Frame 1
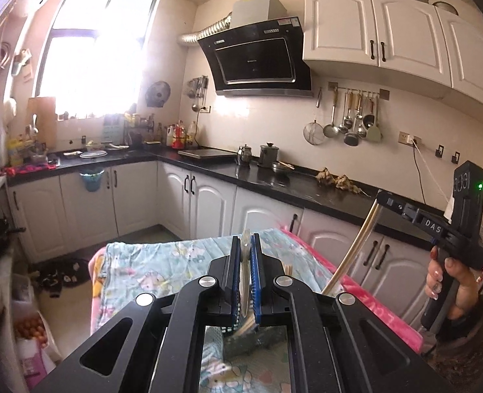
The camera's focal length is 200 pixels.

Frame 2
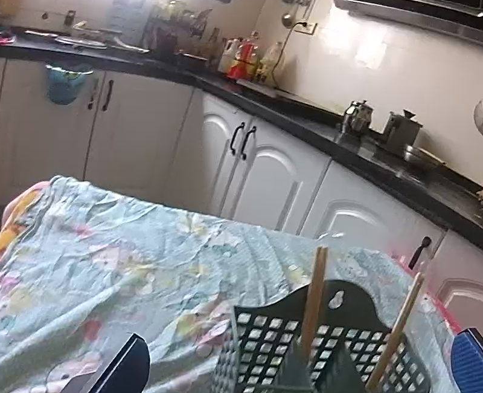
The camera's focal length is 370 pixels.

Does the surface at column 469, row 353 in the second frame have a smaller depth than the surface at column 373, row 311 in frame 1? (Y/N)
Y.

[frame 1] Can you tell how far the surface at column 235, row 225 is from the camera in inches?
45.5

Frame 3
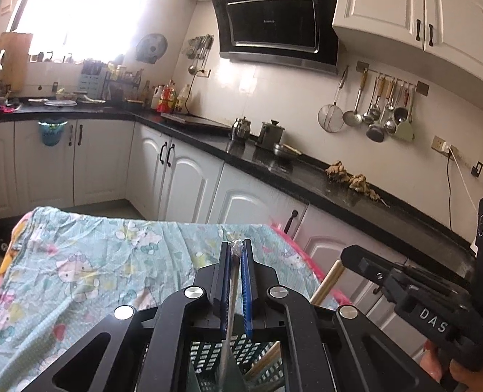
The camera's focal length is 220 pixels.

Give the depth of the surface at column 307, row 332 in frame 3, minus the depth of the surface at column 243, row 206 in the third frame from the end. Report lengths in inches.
-40.6

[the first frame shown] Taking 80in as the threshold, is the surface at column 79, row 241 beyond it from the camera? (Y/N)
N.

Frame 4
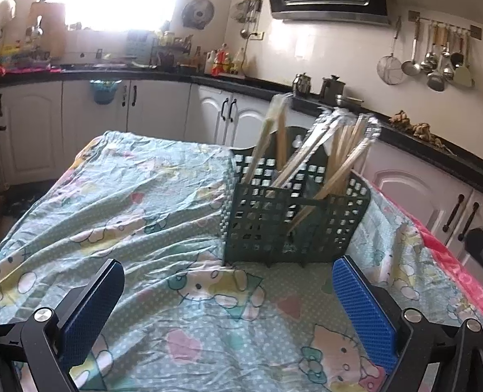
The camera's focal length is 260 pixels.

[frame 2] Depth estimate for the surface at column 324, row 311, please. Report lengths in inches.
11.9

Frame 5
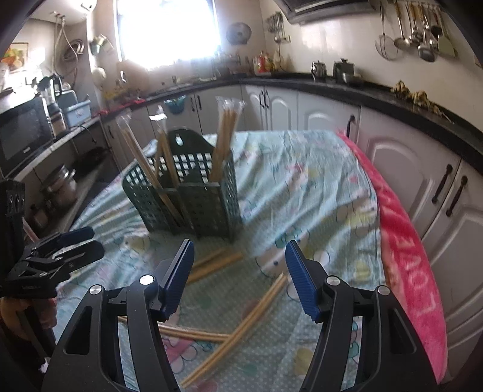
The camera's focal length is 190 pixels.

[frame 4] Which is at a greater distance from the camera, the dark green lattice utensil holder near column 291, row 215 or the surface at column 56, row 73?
surface at column 56, row 73

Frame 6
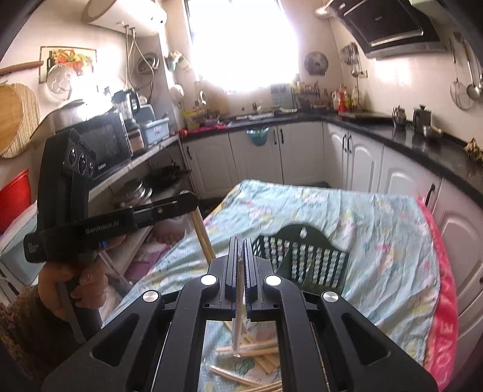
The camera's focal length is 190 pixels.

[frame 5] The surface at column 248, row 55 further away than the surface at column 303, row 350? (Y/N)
Y.

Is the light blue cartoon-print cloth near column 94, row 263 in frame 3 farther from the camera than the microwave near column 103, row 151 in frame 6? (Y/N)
N.

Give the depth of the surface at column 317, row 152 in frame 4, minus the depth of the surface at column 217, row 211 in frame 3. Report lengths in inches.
-25.1

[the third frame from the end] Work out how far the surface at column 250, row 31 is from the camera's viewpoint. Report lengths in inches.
71.0

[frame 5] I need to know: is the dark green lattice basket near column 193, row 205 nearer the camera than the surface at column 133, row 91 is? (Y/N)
Y.

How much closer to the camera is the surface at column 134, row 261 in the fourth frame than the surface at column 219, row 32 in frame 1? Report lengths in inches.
34.0

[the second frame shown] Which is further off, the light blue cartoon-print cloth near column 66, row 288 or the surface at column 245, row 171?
surface at column 245, row 171

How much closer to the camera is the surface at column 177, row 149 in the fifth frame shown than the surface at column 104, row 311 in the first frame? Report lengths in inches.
2.9

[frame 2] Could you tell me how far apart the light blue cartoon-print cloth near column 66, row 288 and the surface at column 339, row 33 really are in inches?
68.0

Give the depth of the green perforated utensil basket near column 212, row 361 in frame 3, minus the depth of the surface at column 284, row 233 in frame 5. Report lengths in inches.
-2.8

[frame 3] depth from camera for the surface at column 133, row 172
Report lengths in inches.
55.1

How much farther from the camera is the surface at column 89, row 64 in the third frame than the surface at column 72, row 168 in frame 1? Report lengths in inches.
10.6

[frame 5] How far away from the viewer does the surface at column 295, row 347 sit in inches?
5.8

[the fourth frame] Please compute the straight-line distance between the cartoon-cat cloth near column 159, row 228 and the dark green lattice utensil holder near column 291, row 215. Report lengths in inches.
7.0

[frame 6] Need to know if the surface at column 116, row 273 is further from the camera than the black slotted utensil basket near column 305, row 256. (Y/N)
Y.

